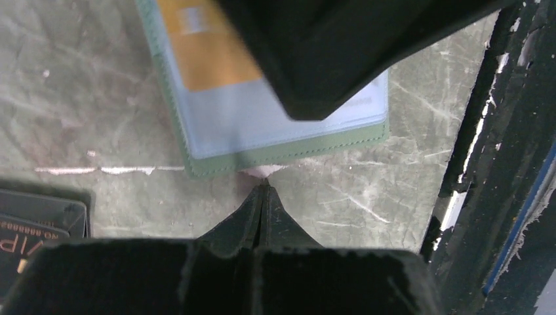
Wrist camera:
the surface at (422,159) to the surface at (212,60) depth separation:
5.3 centimeters
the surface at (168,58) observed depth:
11.2 centimeters
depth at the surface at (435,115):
15.6 centimeters
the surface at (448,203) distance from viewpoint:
18.3 centimeters
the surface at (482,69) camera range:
15.1 centimeters
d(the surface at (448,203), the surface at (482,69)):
8.4 centimeters
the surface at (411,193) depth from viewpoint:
17.4 centimeters
